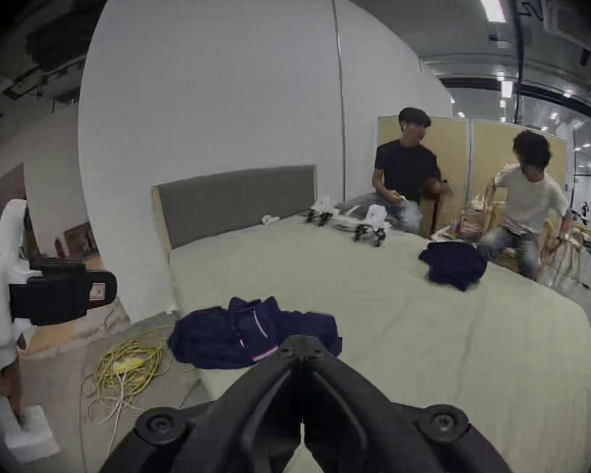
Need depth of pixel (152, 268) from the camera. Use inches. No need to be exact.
42 in
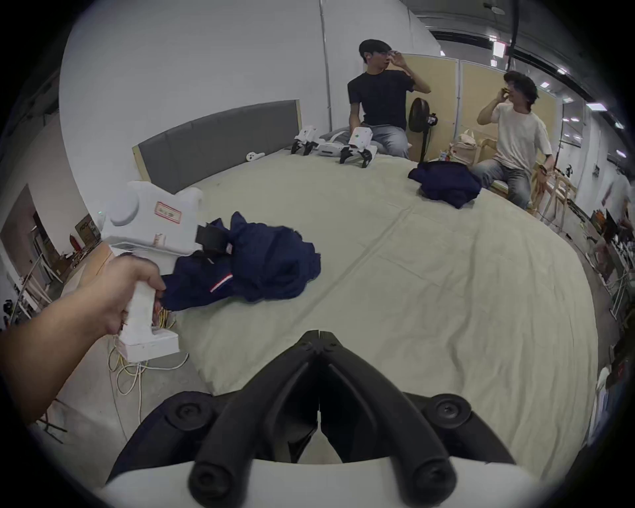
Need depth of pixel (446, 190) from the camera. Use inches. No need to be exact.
20 in
